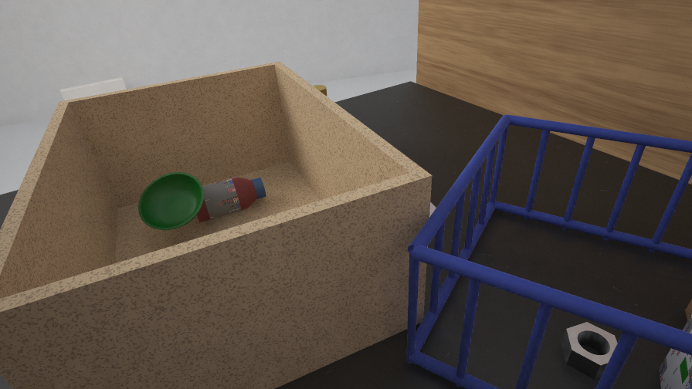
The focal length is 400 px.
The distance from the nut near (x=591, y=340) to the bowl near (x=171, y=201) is 50 centimeters.
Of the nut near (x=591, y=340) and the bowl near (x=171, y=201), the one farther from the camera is the bowl.
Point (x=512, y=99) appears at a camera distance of 81 centimeters.
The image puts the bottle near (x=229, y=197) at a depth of 55 centimeters.
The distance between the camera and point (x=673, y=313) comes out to 39 centimeters.
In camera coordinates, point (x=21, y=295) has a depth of 23 centimeters.
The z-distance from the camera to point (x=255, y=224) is 27 centimeters.
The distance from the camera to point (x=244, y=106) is 61 centimeters.
